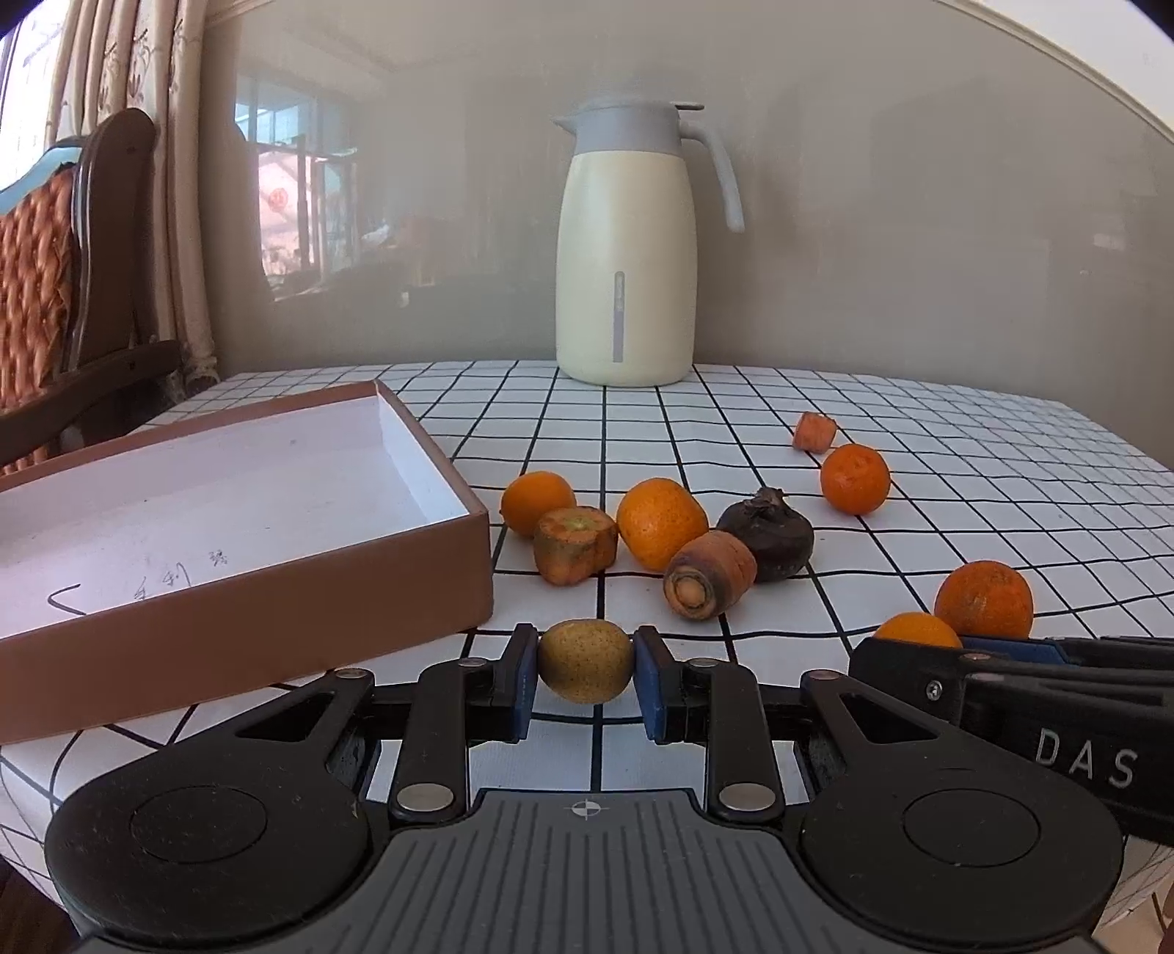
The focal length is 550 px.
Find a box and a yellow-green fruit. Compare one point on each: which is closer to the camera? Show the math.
Box: pixel (241, 529), depth ~ 24.9 cm
Yellow-green fruit: pixel (585, 658), depth ~ 13.1 cm
Comparison: 13.1 < 24.9
Answer: yellow-green fruit
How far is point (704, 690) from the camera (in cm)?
9.8
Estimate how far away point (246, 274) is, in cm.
56.3
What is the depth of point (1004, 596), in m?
0.155
